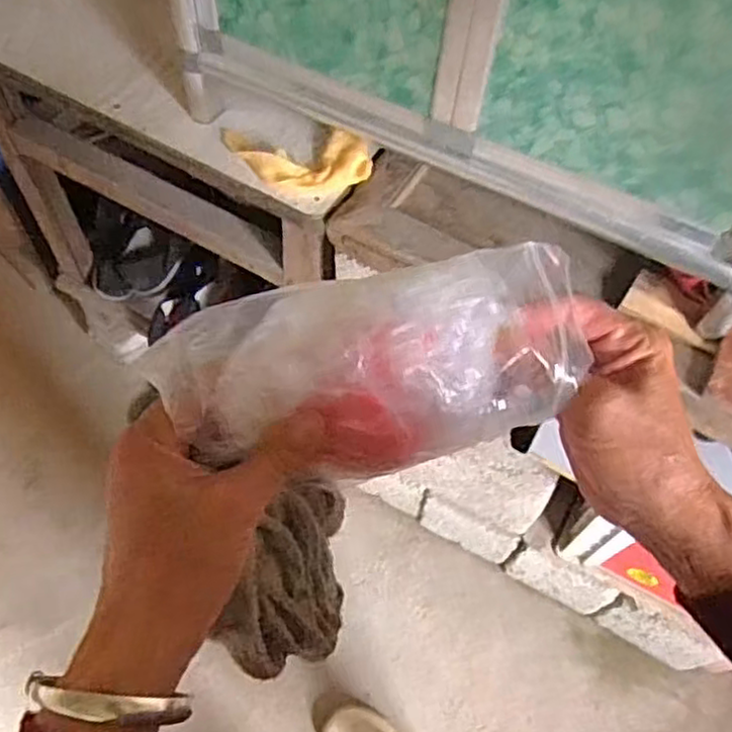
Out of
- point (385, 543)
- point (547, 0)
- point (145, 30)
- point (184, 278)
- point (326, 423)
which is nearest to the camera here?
point (326, 423)

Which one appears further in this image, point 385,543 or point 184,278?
point 385,543

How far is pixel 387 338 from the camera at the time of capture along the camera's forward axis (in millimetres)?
292

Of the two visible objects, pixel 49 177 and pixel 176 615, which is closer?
pixel 176 615

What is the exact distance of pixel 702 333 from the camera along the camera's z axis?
0.653 m

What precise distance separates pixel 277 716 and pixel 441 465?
0.472 meters

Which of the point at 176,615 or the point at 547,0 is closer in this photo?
the point at 176,615

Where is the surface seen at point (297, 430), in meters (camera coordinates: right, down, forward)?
(-0.028, 0.027, 0.297)

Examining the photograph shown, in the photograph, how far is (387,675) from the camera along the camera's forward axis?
3.887ft

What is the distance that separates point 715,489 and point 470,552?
970 mm

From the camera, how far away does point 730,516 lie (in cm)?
30.3

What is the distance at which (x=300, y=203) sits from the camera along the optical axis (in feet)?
2.367

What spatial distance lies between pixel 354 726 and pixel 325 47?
3.029 feet

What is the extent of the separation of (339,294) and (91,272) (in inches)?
39.48

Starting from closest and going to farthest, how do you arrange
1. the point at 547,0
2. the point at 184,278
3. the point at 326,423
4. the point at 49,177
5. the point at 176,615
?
1. the point at 176,615
2. the point at 326,423
3. the point at 547,0
4. the point at 49,177
5. the point at 184,278

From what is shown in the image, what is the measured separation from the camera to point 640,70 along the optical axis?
515 mm

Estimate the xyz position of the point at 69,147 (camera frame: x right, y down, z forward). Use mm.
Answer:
(-380, -281, 921)

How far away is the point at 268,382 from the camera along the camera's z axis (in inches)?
11.58

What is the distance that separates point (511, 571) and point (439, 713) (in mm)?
251

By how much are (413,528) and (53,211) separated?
0.782 m

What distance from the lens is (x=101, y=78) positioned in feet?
2.623

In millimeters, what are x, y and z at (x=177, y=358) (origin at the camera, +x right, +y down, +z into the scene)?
(-76, -3, 289)

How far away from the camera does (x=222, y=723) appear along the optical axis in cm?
110.8
